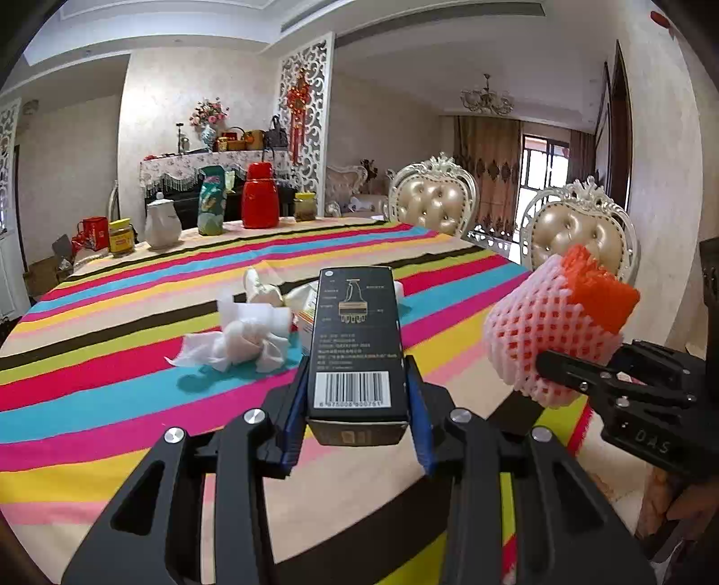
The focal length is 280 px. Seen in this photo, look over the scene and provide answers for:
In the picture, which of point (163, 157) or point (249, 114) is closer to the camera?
point (163, 157)

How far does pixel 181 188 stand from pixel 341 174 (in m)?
2.094

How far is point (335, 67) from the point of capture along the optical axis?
277.2 cm

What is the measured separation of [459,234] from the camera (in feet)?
4.262

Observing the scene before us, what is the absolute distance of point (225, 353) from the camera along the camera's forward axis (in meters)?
0.253

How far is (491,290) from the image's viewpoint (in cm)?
50.6

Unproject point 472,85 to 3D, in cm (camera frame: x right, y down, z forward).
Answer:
(161.9, -302.4, 290.4)

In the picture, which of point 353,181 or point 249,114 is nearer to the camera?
point 249,114

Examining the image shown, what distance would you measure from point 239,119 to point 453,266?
2.899 metres

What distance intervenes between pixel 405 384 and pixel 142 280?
0.610 m

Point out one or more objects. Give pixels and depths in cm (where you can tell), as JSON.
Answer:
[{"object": "green bag", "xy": [211, 202], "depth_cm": 77.6}, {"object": "white teapot", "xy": [162, 223], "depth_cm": 63.1}, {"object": "small carton", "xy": [305, 311]}, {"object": "red thermos", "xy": [259, 196], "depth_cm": 86.2}, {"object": "black carton box", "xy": [354, 342], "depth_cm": 11.1}, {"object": "striped cloth", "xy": [113, 360]}]

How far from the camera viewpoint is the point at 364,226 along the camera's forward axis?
0.980m

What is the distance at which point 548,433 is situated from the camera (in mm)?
62

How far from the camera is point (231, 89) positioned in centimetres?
210.8

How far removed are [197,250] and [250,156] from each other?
2.208m

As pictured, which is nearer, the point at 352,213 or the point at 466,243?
the point at 466,243

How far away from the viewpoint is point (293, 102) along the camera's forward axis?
2336 mm

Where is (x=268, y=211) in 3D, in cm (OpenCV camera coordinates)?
(-32.0, -29.0, 89.4)
